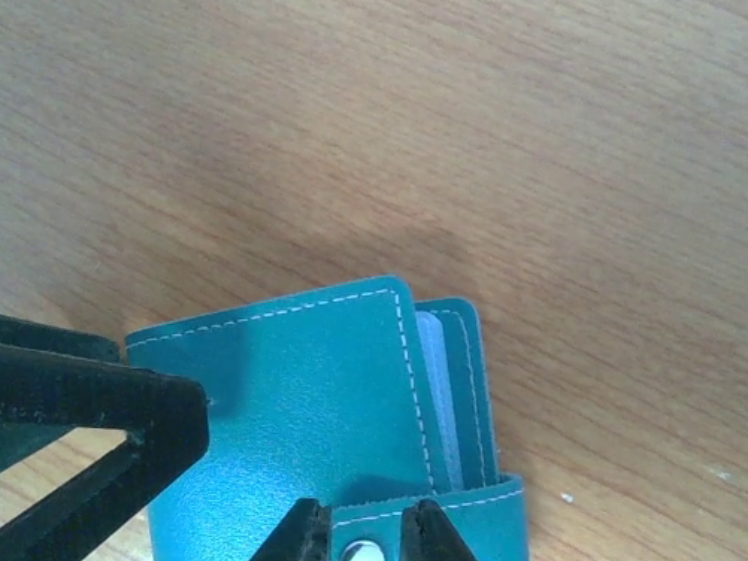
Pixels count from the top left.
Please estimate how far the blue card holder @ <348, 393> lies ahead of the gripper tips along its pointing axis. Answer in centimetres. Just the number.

3.1

